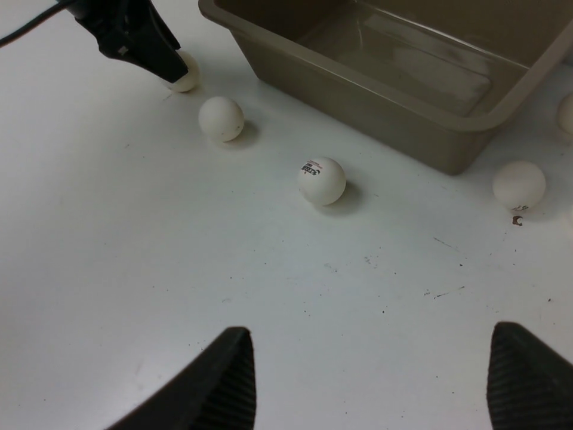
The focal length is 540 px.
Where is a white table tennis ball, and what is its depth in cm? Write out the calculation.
Pixel: (321, 178)
Endpoints: (318, 157), (325, 205)
Size in the image = sqrt((325 - 318)^2 + (205 - 157)^2) = 49 px
True size: about 3.9 cm
Depth = focal length * true size / size in the image = 540 * 3.9 / 49 = 43.0 cm
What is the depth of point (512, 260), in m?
0.42
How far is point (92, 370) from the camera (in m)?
0.38
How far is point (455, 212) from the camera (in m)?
0.45
